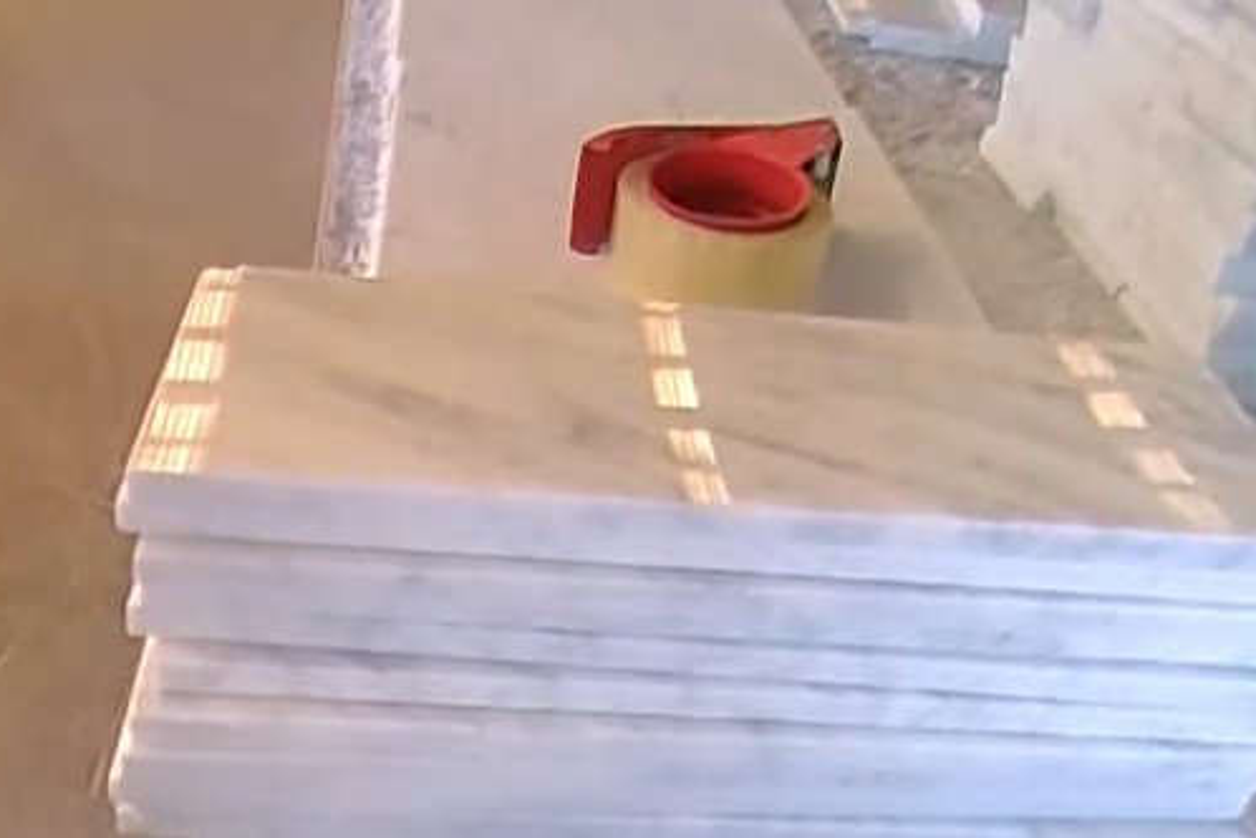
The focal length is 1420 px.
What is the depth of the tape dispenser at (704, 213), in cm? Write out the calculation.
Edges: (568, 217), (832, 217)
Physical size ≈ 12.2 cm
Size in pixels = 832 − 568 = 264 px
Depth = focal length × physical size ÷ size in pixels = 1420 × 12.2 ÷ 264 = 65.6 cm
